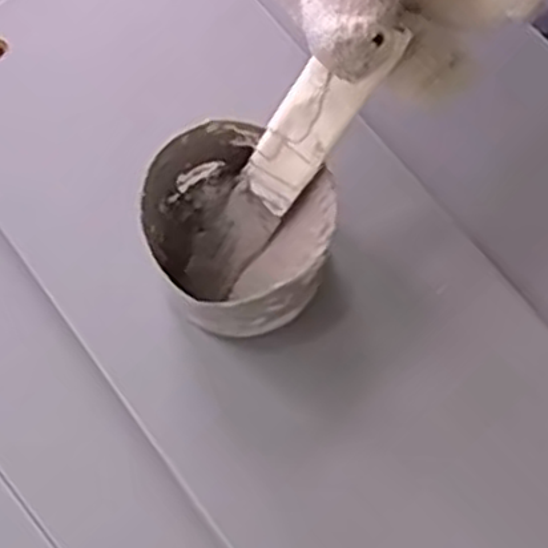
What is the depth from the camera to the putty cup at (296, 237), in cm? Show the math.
Edges: (235, 120), (235, 340)
Real span across the view: about 7.1 cm
Span in pixels = 340 - 120 = 220 px
Focal length: about 890 px
Distance from the camera = focal length * real span / span in pixels = 890 * 7.1 / 220 = 28.7 cm
